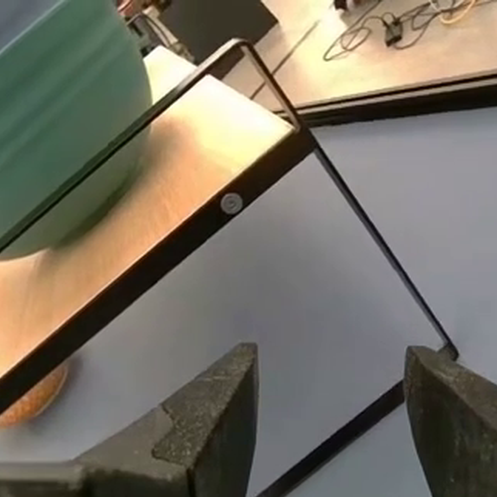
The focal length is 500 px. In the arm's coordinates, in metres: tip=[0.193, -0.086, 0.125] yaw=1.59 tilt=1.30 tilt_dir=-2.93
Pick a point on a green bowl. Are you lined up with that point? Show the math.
Green bowl: pixel (56, 94)
Going straight down, the gripper lands: below the picture
Error right in the picture ≈ -0.074 m
Error up in the picture ≈ 0.117 m
Picture right, in the arm's axes = (cos(yaw), sin(yaw)) = (cos(1.59), sin(1.59)) = (-0.019, 1.000)
Picture up, in the arm's axes = (-sin(yaw), cos(yaw)) = (-1.000, -0.019)
Move = error right × picture right + error up × picture up = -0.074 × (-0.019, 1.000) + 0.117 × (-1.000, -0.019) = (-0.116, -0.076) m
Goal = tip + move = (0.193, -0.086) + (-0.116, -0.076) = (0.077, -0.162) m
Length of the move = √((-0.116)² + (-0.076)²) = 0.139 m
Lined up (within 0.02 m)? 0.139 ≥ 0.02, so no
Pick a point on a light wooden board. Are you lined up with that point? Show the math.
Light wooden board: pixel (213, 131)
Going straight down, the gripper lands: below the picture
Error right in the picture ≈ -0.043 m
Error up in the picture ≈ 0.147 m
Picture right, in the arm's axes = (cos(yaw), sin(yaw)) = (cos(1.59), sin(1.59)) = (-0.019, 1.000)
Picture up, in the arm's axes = (-sin(yaw), cos(yaw)) = (-1.000, -0.019)
Move = error right × picture right + error up × picture up = -0.043 × (-0.019, 1.000) + 0.147 × (-1.000, -0.019) = (-0.146, -0.046) m
Goal = tip + move = (0.193, -0.086) + (-0.146, -0.046) = (0.047, -0.132) m
Length of the move = √((-0.146)² + (-0.046)²) = 0.153 m
Lined up (within 0.02 m)? 0.153 ≥ 0.02, so no
